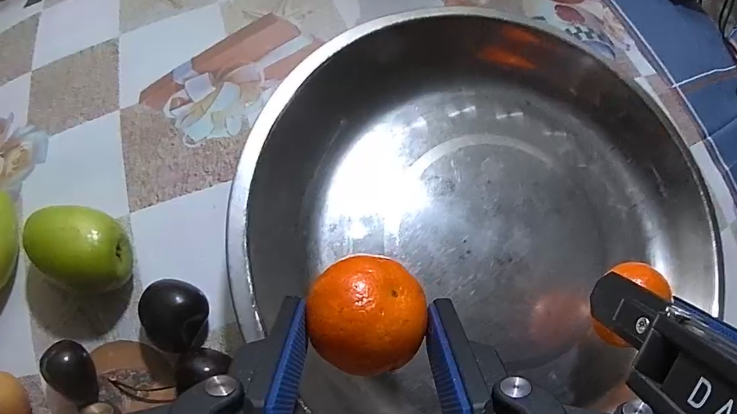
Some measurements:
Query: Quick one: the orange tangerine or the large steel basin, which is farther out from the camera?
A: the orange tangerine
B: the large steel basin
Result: B
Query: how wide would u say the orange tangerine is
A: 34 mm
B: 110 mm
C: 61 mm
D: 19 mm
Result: A
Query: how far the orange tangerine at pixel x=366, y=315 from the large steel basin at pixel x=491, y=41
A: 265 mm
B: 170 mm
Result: B
